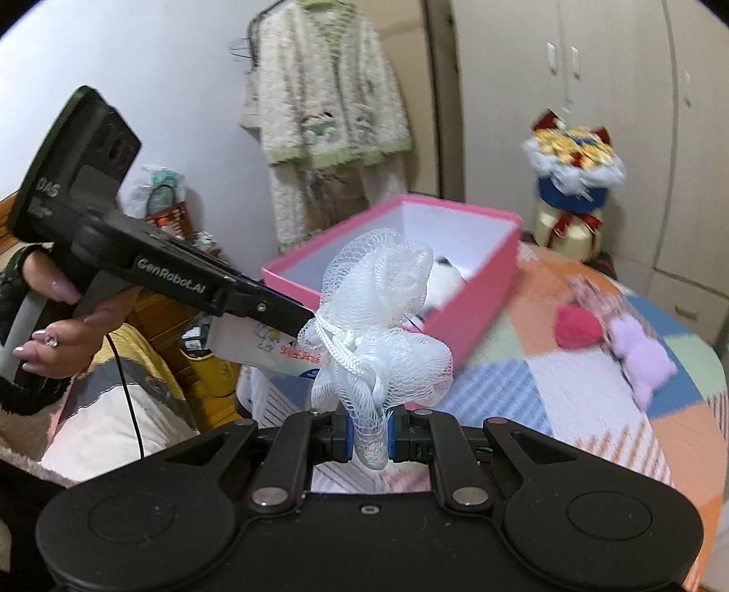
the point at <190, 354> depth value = 109.1 cm
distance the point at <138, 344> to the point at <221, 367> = 32.5 cm
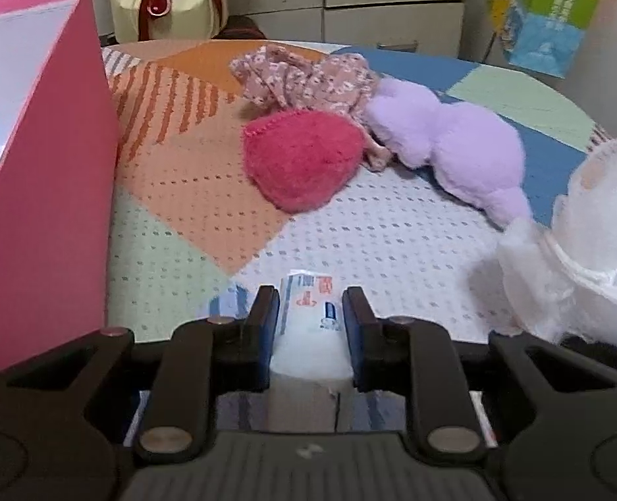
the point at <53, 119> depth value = 16.2 cm
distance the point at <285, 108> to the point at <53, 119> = 14.1 cm
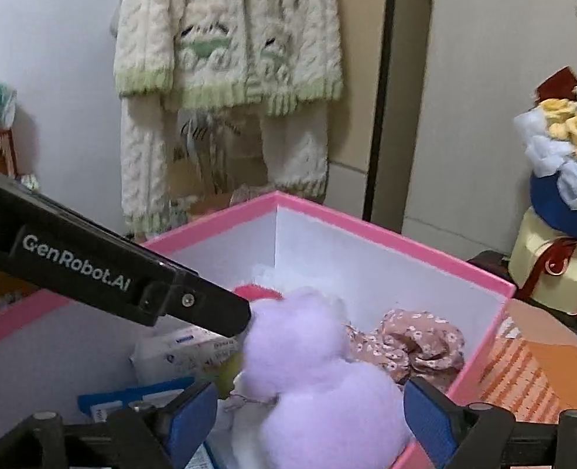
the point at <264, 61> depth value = 96.3 cm
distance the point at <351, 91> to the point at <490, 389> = 96.4 cm
